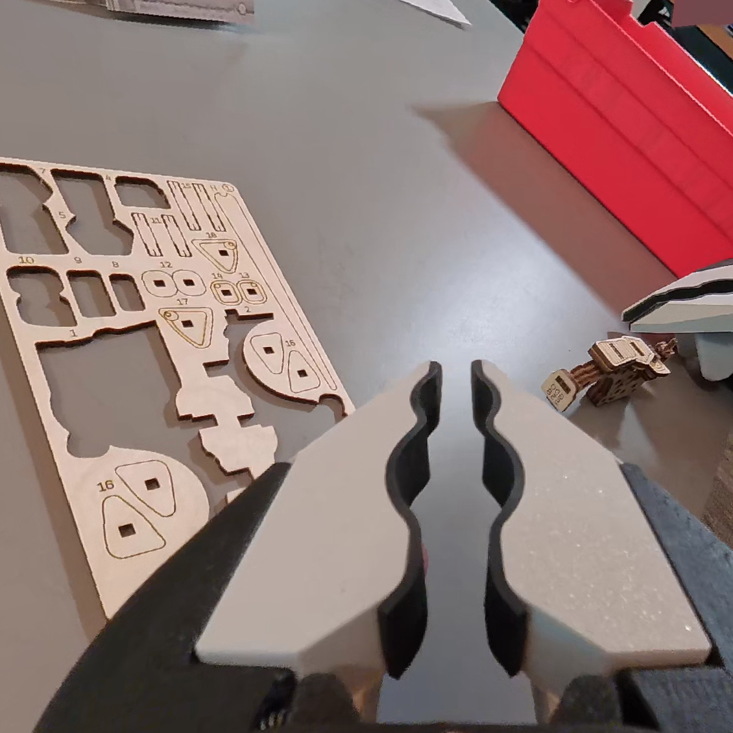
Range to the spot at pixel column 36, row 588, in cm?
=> Approx. 13.6 cm
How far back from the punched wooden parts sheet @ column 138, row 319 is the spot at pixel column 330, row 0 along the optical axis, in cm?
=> Approx. 25.4 cm
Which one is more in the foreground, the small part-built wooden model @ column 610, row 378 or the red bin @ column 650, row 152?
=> The small part-built wooden model
